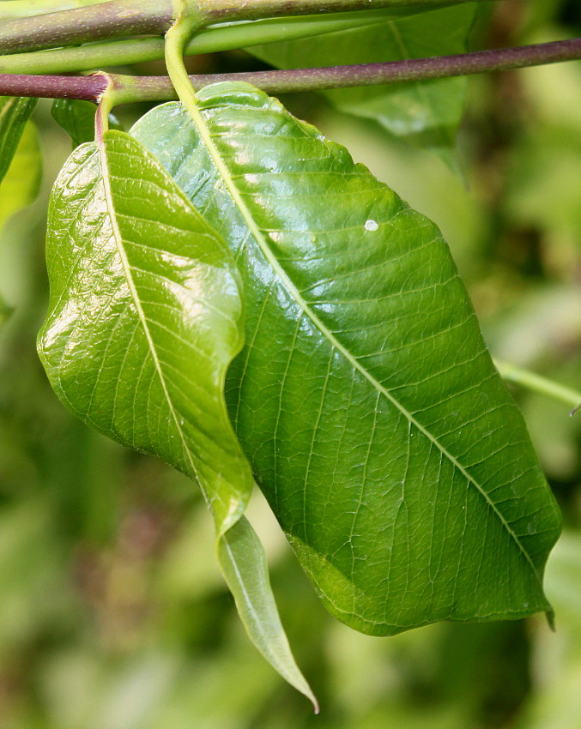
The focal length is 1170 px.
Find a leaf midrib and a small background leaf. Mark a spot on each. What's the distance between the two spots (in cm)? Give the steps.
Leaf midrib: pixel (321, 326), depth ≈ 17.5 cm
Small background leaf: pixel (398, 99), depth ≈ 26.2 cm
Gap in the image plane ≈ 5.7 cm
Depth gap = 26.2 - 17.5 = 8.7 cm
Total distance = sqrt(gap in the image plane^2 + depth gap^2) = sqrt(5.7^2 + 8.7^2) = 10.4 cm
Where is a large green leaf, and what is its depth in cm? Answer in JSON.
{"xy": [154, 341], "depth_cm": 17.1}
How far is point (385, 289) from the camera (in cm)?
17.7
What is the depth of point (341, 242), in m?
0.175
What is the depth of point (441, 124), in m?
0.259
